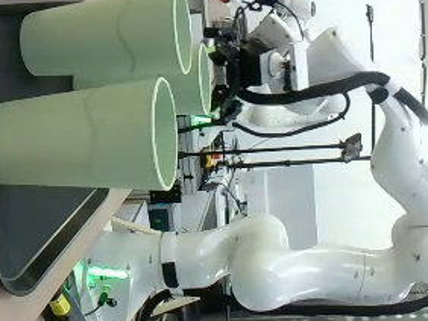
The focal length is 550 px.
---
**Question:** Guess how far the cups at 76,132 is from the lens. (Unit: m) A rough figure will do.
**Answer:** 0.4 metres.

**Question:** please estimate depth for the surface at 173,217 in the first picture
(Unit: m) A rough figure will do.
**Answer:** 2.9 metres.

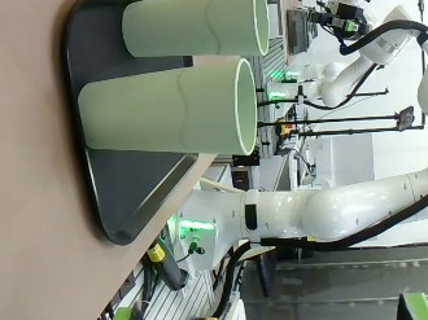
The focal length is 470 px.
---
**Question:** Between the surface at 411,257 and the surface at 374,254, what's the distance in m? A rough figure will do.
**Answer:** 0.4 metres.

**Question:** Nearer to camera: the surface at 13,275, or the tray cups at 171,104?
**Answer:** The surface at 13,275.

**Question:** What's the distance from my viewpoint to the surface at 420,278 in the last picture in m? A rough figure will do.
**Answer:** 4.3 metres.

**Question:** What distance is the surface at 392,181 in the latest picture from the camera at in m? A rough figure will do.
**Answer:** 1.0 metres.

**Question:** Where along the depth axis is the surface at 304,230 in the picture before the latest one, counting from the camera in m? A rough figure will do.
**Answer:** 2.7 metres.

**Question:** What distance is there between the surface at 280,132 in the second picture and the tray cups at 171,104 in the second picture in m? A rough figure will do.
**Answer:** 2.5 metres.

